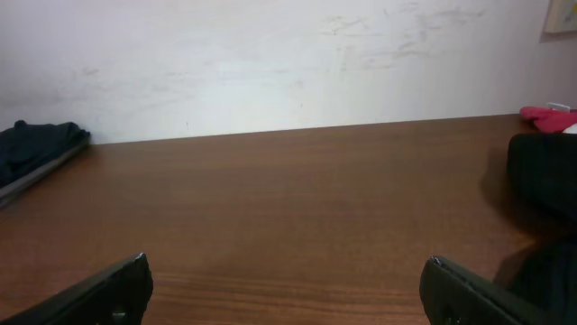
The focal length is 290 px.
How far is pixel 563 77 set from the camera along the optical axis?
51.6 centimetres

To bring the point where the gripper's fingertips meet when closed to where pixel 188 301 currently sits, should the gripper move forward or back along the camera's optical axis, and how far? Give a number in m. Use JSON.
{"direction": "forward", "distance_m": 0.199}

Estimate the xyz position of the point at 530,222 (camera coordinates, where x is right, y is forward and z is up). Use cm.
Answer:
(27.0, 31.9, -6.7)

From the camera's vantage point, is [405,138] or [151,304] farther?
[405,138]

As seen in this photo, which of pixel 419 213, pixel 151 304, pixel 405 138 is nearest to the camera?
pixel 151 304

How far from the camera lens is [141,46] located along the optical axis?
1.943 ft

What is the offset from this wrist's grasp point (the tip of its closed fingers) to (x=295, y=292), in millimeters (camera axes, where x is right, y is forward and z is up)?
(9, 190, -94)

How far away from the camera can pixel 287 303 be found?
0.904 ft

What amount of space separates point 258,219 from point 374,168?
7.87 inches

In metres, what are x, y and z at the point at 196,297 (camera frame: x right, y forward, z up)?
(-0.091, 0.296, -0.138)

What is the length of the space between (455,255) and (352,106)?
1.200ft

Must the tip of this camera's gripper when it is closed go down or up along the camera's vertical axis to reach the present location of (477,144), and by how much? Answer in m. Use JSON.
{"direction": "up", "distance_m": 0.062}

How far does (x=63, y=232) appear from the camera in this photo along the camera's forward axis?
426 millimetres

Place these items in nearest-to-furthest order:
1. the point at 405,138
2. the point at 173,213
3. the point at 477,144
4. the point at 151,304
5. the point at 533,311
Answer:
1. the point at 533,311
2. the point at 151,304
3. the point at 173,213
4. the point at 477,144
5. the point at 405,138

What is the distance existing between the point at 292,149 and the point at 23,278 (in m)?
0.422

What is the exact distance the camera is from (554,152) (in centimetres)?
35.2

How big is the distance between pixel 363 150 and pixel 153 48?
1.519 ft

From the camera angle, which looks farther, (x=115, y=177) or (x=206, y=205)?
(x=115, y=177)

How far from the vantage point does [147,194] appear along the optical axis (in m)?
0.487

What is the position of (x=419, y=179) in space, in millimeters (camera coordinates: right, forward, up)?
(191, 416, -25)

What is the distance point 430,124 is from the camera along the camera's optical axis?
564mm

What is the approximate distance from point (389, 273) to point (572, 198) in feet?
0.650

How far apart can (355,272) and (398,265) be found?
0.044m

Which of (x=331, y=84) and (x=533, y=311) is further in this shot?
(x=331, y=84)

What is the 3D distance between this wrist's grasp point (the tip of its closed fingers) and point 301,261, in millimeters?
236

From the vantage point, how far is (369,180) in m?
0.434

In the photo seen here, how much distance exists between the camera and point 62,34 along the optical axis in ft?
1.975
